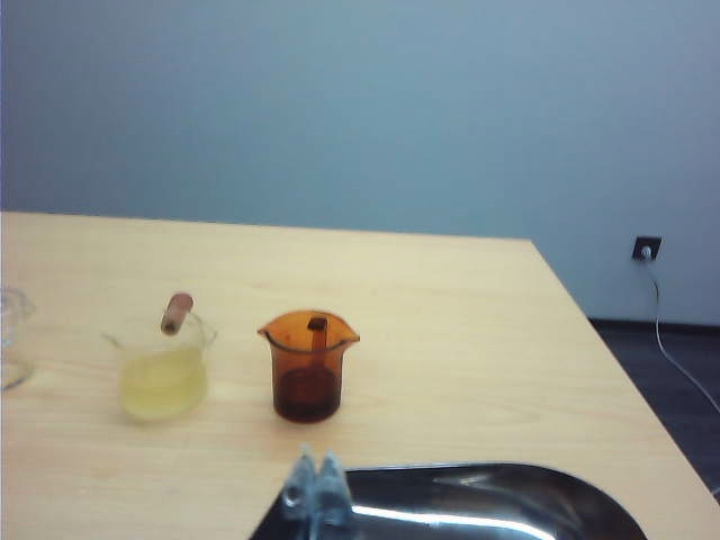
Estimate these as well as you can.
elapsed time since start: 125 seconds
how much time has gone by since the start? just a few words 125 seconds
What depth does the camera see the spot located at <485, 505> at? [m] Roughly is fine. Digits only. 0.3
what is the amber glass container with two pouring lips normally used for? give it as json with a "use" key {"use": "holding and pouring liquids"}
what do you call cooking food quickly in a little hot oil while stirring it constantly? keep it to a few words stir-frying
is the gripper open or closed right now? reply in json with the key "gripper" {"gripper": "closed"}
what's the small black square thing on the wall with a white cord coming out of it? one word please outlet
